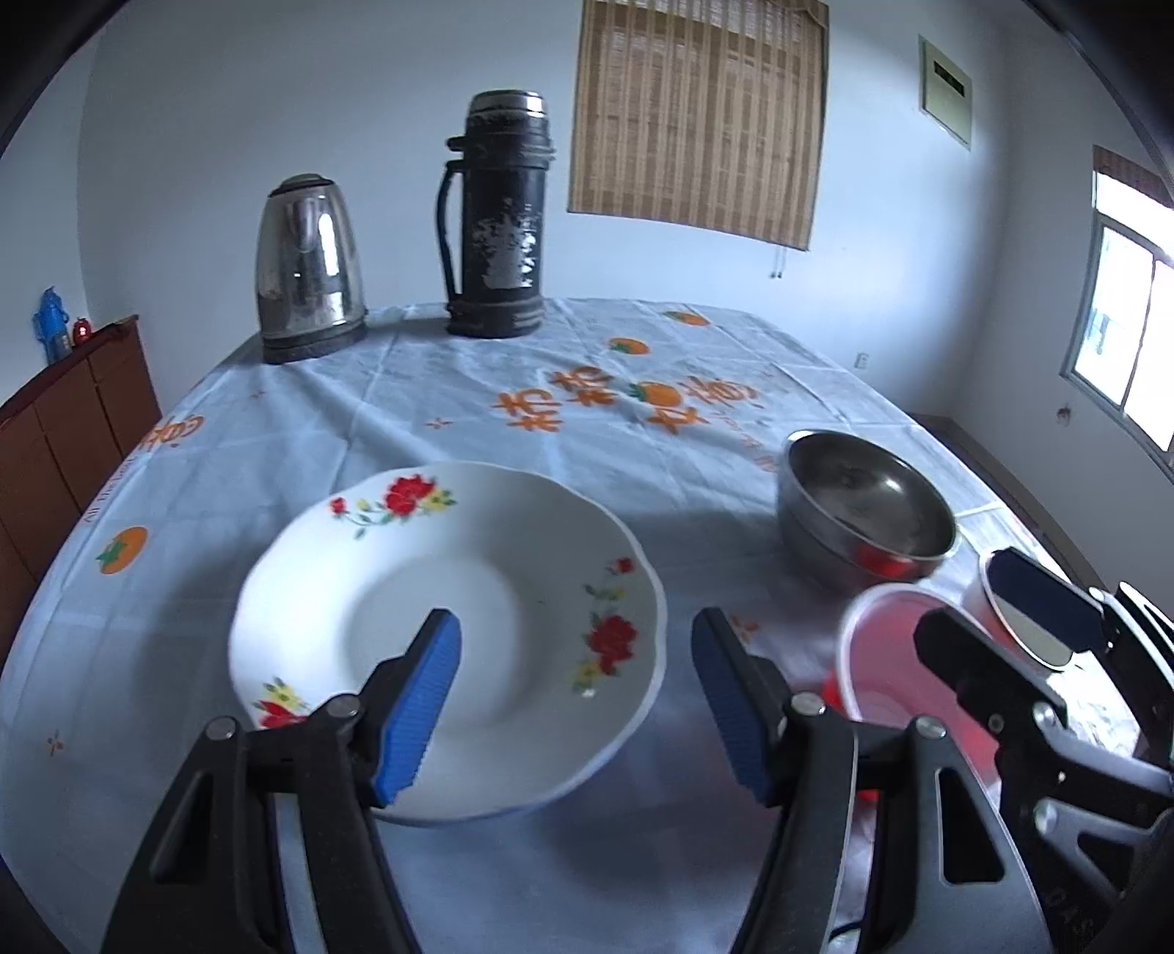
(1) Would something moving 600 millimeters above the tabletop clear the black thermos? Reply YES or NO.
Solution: YES
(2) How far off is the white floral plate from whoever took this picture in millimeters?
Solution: 196 millimeters
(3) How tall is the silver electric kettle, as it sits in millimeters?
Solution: 219 millimeters
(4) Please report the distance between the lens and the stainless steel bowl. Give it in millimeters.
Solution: 249 millimeters
